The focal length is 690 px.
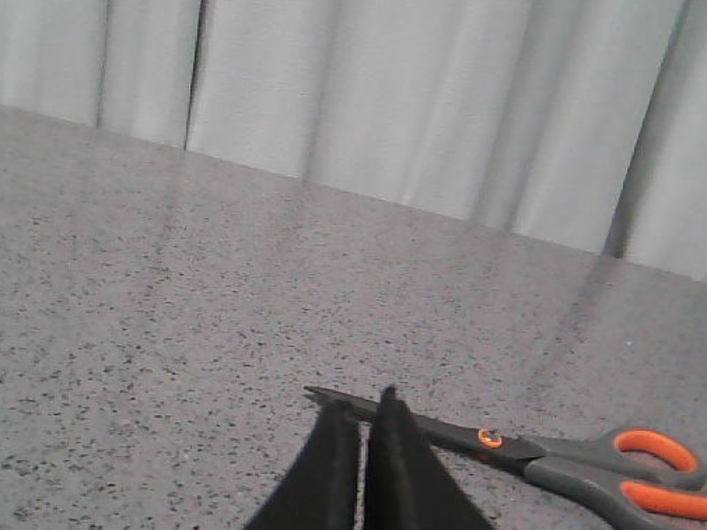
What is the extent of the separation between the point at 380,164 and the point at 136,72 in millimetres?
213

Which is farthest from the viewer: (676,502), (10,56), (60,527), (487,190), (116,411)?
(487,190)

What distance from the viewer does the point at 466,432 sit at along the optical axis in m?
0.29

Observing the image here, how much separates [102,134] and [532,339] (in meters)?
0.37

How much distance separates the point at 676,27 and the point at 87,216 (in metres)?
0.51

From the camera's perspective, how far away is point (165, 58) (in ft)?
1.79

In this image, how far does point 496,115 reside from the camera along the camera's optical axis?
1.907 ft

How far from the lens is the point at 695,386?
0.42 m

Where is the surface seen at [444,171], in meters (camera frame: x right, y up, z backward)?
(0.079, 0.081, -0.594)

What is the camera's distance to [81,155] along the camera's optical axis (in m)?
0.50

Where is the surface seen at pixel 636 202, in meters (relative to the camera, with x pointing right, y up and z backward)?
(0.262, 0.058, -0.638)

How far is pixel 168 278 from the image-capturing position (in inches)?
14.27

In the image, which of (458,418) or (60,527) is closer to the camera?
(60,527)

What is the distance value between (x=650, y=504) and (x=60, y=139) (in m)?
0.45

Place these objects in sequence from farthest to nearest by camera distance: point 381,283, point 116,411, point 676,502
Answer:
point 381,283
point 676,502
point 116,411

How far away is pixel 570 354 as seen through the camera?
0.42m

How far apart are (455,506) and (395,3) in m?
0.54

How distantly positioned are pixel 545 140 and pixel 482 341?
10.64 inches

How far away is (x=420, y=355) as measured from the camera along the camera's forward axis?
36.2 cm

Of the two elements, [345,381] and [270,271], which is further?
[270,271]

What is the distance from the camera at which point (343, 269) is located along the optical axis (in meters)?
0.44

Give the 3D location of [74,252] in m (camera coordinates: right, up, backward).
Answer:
(-0.144, 0.007, -0.362)

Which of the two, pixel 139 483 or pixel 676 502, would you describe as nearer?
pixel 139 483
